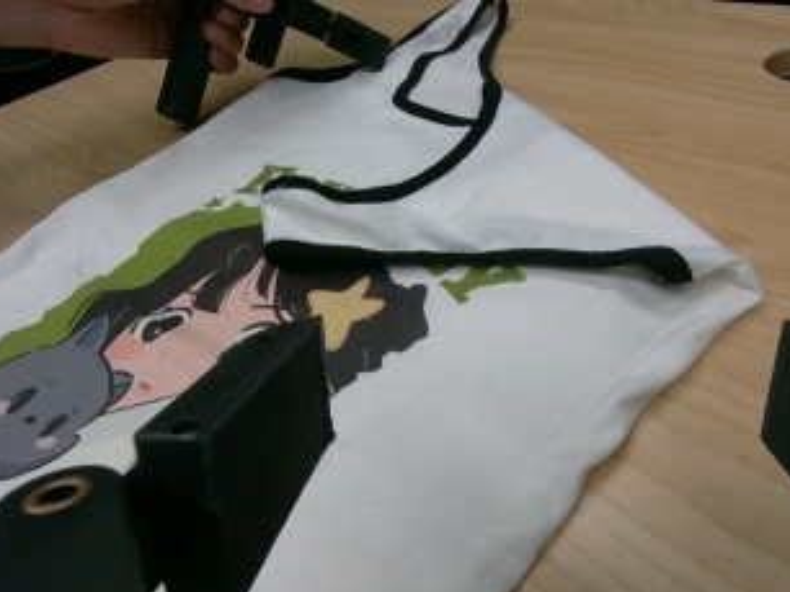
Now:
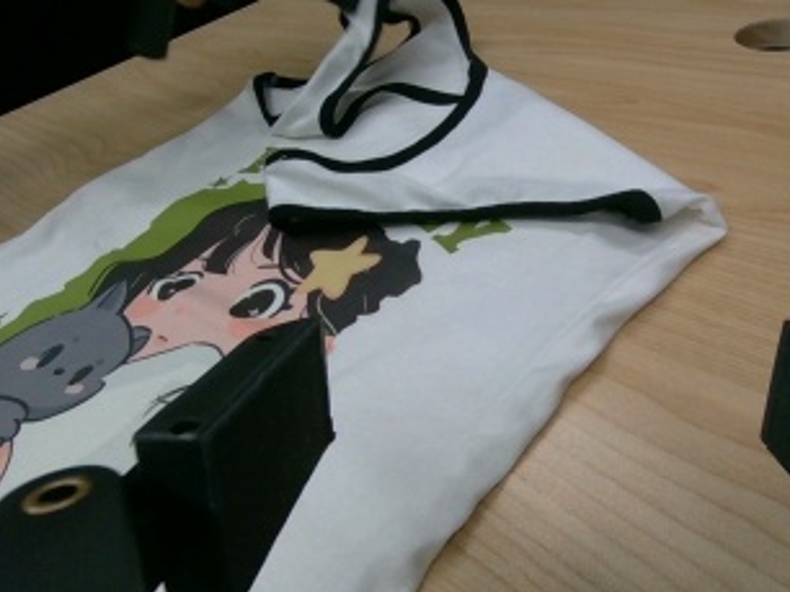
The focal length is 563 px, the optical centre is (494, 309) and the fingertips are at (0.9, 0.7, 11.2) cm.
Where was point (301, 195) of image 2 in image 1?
[300, 229]
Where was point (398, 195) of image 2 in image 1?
[404, 232]
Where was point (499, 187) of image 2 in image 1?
[513, 229]
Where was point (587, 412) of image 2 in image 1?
[608, 506]
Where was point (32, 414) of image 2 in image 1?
out of view
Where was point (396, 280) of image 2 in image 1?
[400, 332]
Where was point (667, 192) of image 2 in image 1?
[698, 251]
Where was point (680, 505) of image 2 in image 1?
out of view
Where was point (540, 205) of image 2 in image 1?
[559, 253]
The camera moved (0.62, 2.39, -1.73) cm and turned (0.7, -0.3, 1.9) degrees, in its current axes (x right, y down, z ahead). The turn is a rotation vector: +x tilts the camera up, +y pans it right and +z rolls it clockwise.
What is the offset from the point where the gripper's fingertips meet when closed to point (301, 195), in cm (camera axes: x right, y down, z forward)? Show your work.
Same point in image 1: (300, 229)
Lens distortion: small
With the camera's turn undone = (300, 229) rotated by (-0.7, 0.3, -1.9) degrees = (301, 243)
Disparity in y = 243 − 195 = 48 px
Pixels from centre = 243 − 309 = -66 px
Depth = (focal length × move down − pixels from centre × move ahead) ÷ disparity = (563 × 2.39 − (-66) × (-1.73)) ÷ 48 = (1345.57 − 114.18) ÷ 48 = 1231.39 ÷ 48 = 25.7 cm
Right of the camera = (x − centre x) × depth ÷ focal length = (301 − 494) × 25.7 ÷ 563 = -8.8 cm
Down from the camera = (y − centre y) × depth ÷ focal length = (195 − 309) × 25.7 ÷ 563 = -5.2 cm
Offset = (right, down, depth) − fingertips = (-8.8, -5.2, 25.7) − (0.9, 0.7, 11.2) = (-9.7, -5.9, 14.5) cm
Is that point where the fingertips would close? no
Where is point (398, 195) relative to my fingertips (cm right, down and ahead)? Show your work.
Same point in image 1: (404, 232)
Lens distortion: small
With the camera's turn undone = (404, 232) rotated by (-0.7, 0.3, -1.9) degrees = (405, 242)
Disparity in y = 242 − 195 = 47 px
Pixels from centre = 242 − 309 = -67 px
Depth = (focal length × move down − pixels from centre × move ahead) ÷ disparity = (563 × 2.39 − (-67) × (-1.73)) ÷ 47 = (1345.57 − 115.91) ÷ 47 = 1229.66 ÷ 47 = 26.2 cm
Right of the camera = (x − centre x) × depth ÷ focal length = (398 − 494) × 26.2 ÷ 563 = -4.5 cm
Down from the camera = (y − centre y) × depth ÷ focal length = (195 − 309) × 26.2 ÷ 563 = -5.3 cm
Offset = (right, down, depth) − fingertips = (-4.5, -5.3, 26.2) − (0.9, 0.7, 11.2) = (-5.4, -6.0, 15.0) cm
Is that point where the fingertips would close? no
